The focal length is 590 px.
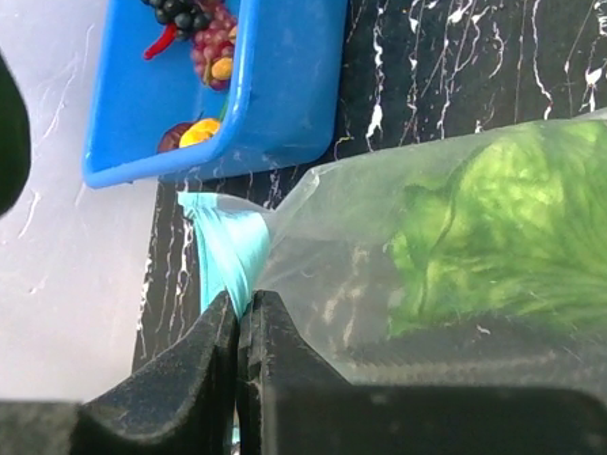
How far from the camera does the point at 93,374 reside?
763mm

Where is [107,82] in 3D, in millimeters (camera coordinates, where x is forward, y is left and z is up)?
(653, 220, 163)

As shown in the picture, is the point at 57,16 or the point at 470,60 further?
the point at 57,16

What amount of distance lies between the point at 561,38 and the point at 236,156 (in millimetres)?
249

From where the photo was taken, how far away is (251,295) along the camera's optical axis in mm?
134

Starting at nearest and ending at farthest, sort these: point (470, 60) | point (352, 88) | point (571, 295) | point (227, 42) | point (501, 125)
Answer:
point (571, 295) < point (501, 125) < point (470, 60) < point (352, 88) < point (227, 42)

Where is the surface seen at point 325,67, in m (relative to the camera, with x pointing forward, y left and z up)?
(0.510, -0.018, 0.138)

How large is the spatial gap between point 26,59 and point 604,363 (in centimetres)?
69.8

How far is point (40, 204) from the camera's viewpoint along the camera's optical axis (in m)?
0.717

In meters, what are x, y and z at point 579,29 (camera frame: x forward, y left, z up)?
(0.370, -0.169, 0.122)

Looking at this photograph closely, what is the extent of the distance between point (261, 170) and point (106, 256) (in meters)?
0.313

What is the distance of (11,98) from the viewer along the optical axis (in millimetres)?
242

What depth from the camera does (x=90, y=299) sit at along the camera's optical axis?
760 millimetres

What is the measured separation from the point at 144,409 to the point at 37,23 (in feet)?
2.496

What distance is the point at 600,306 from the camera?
27.5 cm

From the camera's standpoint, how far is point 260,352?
101mm

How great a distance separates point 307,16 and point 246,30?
8.3 centimetres

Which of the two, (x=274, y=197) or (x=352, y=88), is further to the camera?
(x=274, y=197)

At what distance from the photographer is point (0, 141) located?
0.776 ft

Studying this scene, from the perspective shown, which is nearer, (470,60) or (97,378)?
(470,60)

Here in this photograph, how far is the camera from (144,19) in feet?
2.225

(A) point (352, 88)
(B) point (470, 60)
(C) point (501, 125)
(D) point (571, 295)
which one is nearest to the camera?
(D) point (571, 295)

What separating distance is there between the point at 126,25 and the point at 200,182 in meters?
0.198
